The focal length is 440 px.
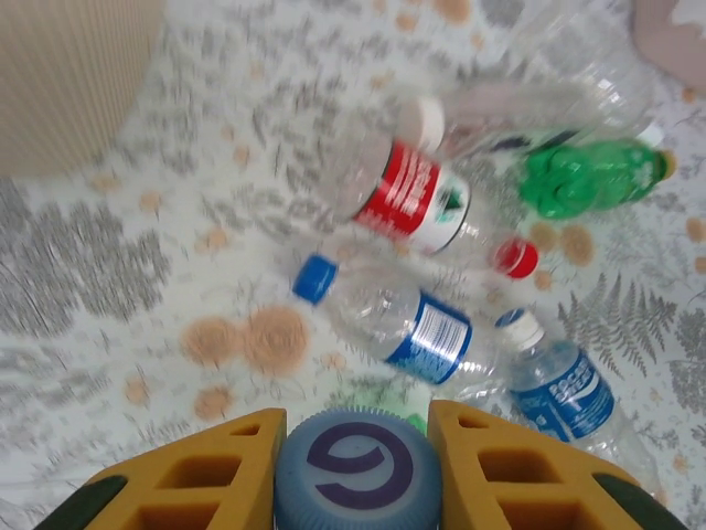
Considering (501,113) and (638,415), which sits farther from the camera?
(638,415)

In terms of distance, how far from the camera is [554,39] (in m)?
0.433

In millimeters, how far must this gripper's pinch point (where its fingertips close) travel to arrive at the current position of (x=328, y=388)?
213

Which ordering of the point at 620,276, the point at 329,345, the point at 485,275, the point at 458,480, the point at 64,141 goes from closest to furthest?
the point at 458,480 < the point at 64,141 < the point at 329,345 < the point at 485,275 < the point at 620,276

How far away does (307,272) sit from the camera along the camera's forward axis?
0.269 meters

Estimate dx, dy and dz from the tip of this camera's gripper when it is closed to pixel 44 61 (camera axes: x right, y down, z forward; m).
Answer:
(-0.123, -0.116, 0.078)

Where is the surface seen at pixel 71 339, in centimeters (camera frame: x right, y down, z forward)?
(-16.2, 4.3, 25.2)

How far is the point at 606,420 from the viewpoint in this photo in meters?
0.299

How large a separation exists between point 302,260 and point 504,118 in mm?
182

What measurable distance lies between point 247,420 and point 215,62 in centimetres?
29.7

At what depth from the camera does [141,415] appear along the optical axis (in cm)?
25.8

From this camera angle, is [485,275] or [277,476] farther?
[485,275]

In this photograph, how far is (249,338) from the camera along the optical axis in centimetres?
28.7

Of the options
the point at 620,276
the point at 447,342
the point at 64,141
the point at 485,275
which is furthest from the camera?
the point at 620,276

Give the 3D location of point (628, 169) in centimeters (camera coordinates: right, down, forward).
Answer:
(23.0, -7.9, 35.3)

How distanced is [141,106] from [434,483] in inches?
11.79

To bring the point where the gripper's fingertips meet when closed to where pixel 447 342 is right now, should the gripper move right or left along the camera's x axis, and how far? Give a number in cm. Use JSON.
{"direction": "right", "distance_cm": 6.0}

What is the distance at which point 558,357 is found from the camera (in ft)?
1.007

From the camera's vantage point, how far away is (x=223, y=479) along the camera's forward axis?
0.072 meters

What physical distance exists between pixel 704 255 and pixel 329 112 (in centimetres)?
43.3

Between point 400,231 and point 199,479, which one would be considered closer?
point 199,479

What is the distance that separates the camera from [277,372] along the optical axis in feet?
0.950

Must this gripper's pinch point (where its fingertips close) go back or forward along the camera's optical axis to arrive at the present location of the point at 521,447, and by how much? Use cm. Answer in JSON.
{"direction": "back", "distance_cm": 2.3}

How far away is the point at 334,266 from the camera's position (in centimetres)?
27.6

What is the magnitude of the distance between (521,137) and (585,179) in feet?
0.207

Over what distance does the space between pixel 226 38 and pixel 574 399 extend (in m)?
0.355

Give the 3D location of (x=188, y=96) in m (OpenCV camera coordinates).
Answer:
(-0.111, -0.117, 0.300)
